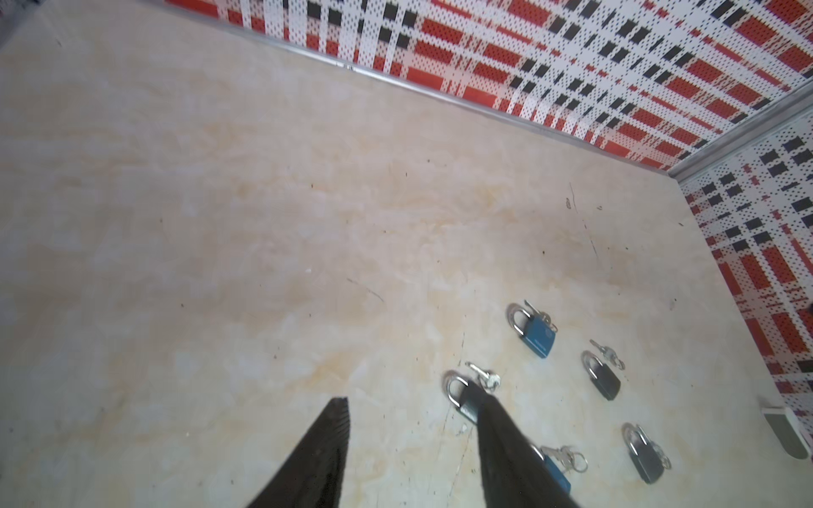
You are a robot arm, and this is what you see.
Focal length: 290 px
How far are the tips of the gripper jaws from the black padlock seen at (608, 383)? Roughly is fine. Approx. 385 millimeters
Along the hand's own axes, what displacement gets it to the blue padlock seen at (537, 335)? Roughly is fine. 157 millimeters to the right, 158 millimeters down and 208 millimeters forward
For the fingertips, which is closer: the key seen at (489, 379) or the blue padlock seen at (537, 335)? The key
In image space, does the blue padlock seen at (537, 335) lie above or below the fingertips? Above
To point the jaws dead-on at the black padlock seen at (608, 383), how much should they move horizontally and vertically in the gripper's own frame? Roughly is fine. 252 millimeters to the right and 218 millimeters down
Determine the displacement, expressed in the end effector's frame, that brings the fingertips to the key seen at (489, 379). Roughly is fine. 90 millimeters to the right, 179 millimeters down and 166 millimeters forward
